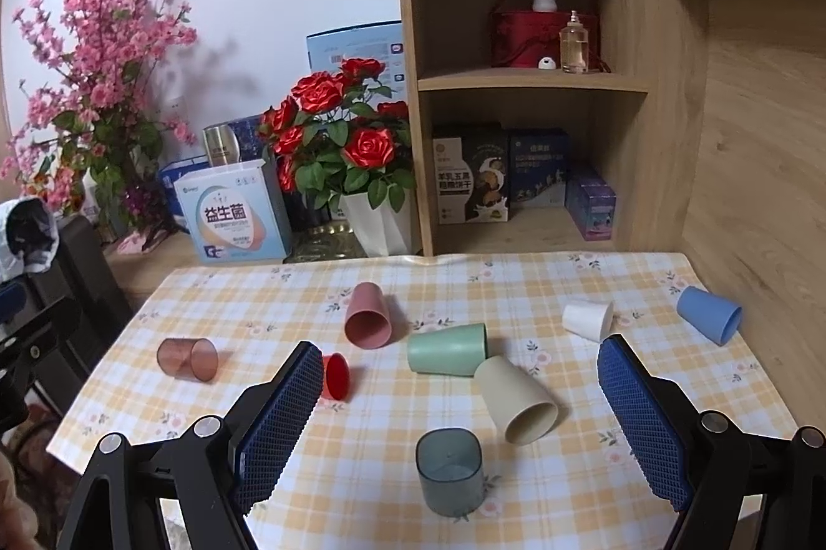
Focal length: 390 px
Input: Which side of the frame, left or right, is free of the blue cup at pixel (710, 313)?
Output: Left
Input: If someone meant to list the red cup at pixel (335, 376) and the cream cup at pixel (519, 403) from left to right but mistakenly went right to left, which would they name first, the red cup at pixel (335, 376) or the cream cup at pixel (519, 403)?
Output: The cream cup
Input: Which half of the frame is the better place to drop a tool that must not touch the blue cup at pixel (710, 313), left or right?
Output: Left
